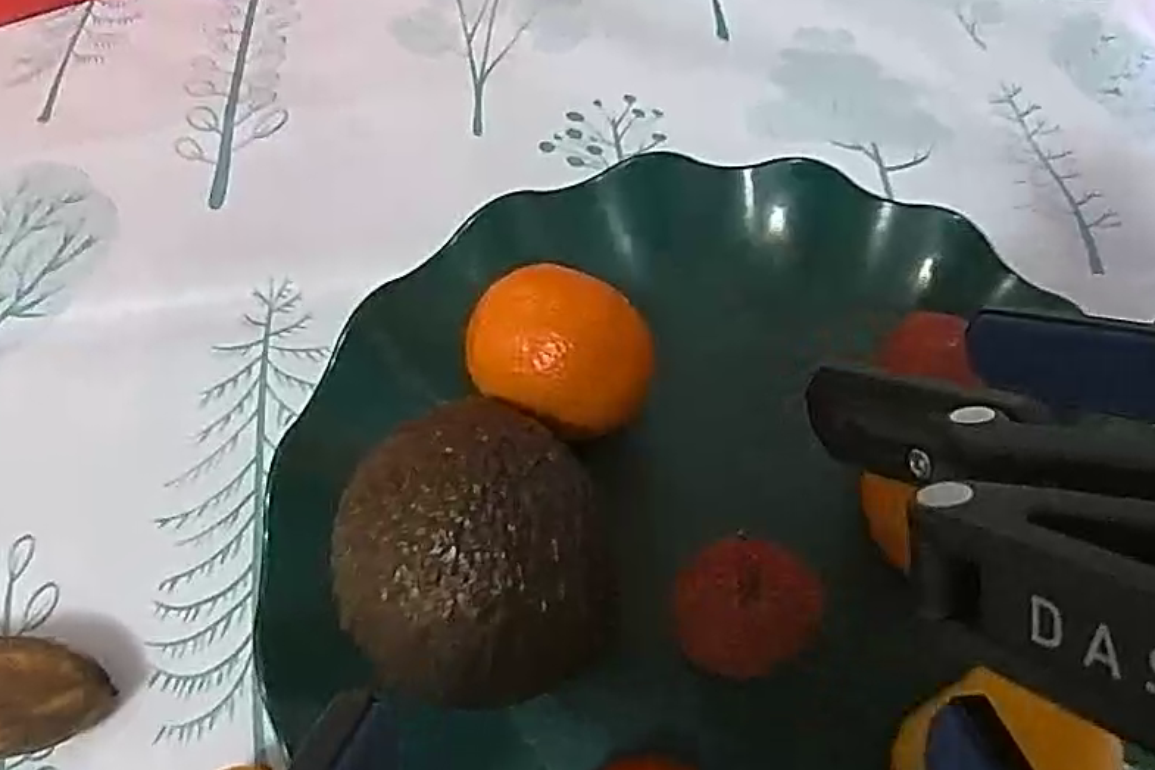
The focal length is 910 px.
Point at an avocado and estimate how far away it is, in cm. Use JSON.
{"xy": [473, 557], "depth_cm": 16.5}
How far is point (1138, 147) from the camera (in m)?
0.315
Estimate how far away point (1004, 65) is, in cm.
32.5
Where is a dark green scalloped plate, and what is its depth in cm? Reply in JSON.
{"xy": [804, 218], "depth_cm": 25.3}
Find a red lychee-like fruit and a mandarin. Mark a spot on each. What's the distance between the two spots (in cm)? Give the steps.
Red lychee-like fruit: pixel (748, 604), depth ≈ 19.1 cm
Mandarin: pixel (561, 351), depth ≈ 20.0 cm
Offset across the image ≈ 6.9 cm
Depth offset = 20.0 - 19.1 = 0.9 cm
Straight-line distance = √(offset across the image² + depth offset²) = √(6.9² + 0.9²) = 7.0 cm
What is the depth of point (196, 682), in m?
0.204
